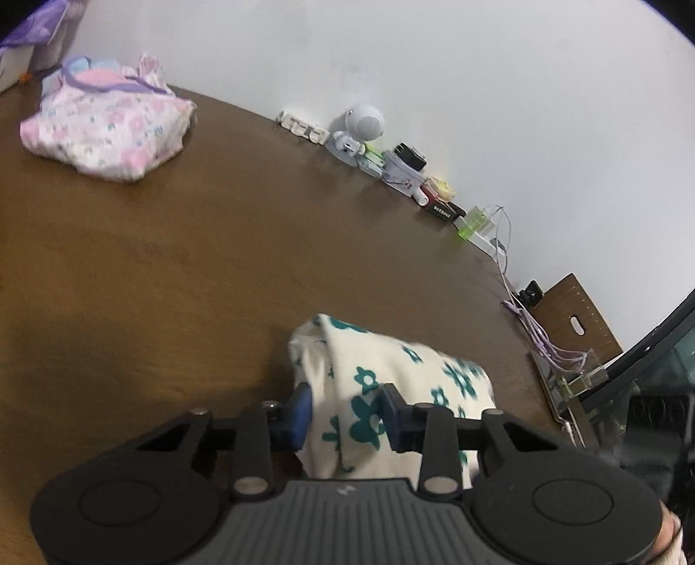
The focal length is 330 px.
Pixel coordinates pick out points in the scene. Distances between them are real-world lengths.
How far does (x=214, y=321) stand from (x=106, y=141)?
0.19 metres

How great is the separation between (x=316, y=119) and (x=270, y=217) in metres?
0.41

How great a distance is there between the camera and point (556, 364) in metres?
0.61

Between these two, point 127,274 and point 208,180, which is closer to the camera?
point 127,274

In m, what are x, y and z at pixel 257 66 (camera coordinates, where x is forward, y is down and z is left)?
(0.454, -0.464, 0.168)

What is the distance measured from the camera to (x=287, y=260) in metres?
0.29

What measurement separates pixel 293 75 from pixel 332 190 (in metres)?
0.28

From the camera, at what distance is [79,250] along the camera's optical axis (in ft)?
0.51

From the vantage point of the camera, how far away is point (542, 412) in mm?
446

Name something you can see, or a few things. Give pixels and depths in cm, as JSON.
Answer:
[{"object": "white speaker", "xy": [361, 126], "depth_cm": 56.6}, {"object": "brown wooden table", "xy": [174, 270], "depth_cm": 20.1}, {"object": "folded pink floral garment", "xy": [109, 126], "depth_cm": 18.5}]

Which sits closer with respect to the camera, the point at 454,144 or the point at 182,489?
the point at 182,489

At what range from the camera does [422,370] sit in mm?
176

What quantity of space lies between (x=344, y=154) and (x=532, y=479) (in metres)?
0.67

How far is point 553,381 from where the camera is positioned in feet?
1.81

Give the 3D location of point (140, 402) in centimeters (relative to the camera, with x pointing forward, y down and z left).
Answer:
(13.6, 4.4, 10.5)

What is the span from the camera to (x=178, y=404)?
14.8 cm

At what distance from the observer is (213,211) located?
26.8 cm

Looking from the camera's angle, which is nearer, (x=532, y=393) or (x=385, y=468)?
(x=385, y=468)
